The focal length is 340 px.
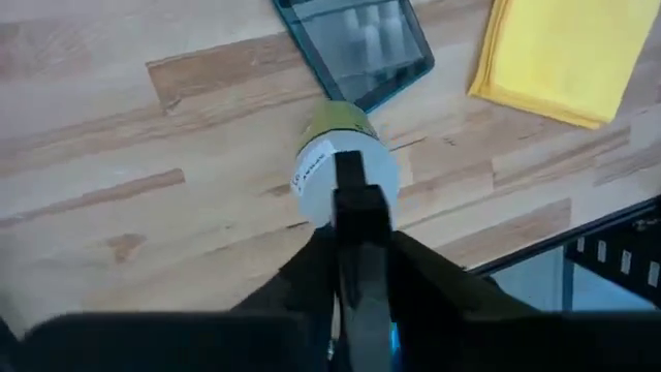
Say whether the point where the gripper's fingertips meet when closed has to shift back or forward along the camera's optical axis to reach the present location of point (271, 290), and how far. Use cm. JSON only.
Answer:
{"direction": "back", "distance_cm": 4.3}

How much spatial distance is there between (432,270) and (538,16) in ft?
1.266

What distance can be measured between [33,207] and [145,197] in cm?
9.3

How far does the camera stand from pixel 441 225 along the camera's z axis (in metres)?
0.397

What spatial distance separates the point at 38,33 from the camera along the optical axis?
0.265 m

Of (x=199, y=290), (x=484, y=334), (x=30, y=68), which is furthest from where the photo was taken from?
(x=199, y=290)

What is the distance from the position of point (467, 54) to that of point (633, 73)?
0.783ft

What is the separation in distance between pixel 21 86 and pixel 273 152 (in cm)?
21.1

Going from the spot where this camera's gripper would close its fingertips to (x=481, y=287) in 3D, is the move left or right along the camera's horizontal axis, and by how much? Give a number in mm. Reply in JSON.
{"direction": "right", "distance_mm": 20}

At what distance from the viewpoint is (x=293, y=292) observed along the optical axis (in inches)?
2.56

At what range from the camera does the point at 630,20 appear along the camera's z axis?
38.0 cm

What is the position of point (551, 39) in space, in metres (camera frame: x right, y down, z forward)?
(0.237, -0.162, 0.359)

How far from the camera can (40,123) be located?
0.282 metres

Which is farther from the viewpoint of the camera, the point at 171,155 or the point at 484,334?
the point at 171,155

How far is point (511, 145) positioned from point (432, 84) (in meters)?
0.128

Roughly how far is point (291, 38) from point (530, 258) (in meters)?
0.415

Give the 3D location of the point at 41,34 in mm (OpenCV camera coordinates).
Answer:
(-234, -124, 266)

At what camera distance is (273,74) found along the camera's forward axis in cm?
31.2

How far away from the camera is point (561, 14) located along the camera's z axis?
1.153ft

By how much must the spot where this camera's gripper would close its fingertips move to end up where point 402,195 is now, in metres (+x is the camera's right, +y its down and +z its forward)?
(0.067, -0.012, 0.265)

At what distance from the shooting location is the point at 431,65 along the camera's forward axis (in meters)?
0.342

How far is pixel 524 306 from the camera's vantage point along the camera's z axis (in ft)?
0.197

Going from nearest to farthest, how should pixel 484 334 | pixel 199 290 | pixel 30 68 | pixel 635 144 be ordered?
pixel 484 334 → pixel 30 68 → pixel 199 290 → pixel 635 144

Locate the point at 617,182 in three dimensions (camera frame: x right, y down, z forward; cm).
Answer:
(38.6, -0.9, 44.9)

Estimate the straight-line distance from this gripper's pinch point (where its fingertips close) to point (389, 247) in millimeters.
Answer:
24

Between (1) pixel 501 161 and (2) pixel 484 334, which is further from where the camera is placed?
(1) pixel 501 161

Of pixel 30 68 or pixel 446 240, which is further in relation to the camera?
pixel 446 240
